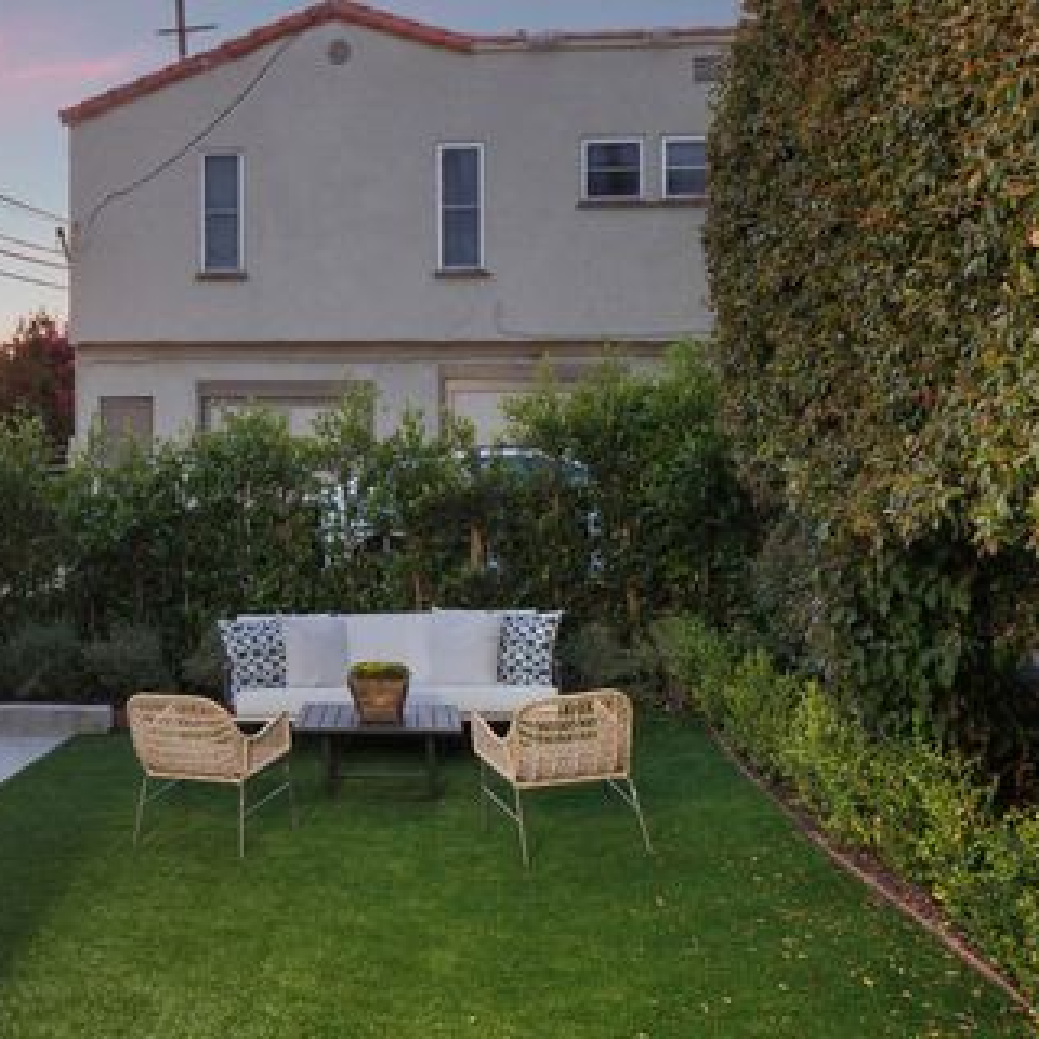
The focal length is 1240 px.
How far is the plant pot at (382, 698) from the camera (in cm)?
729.3
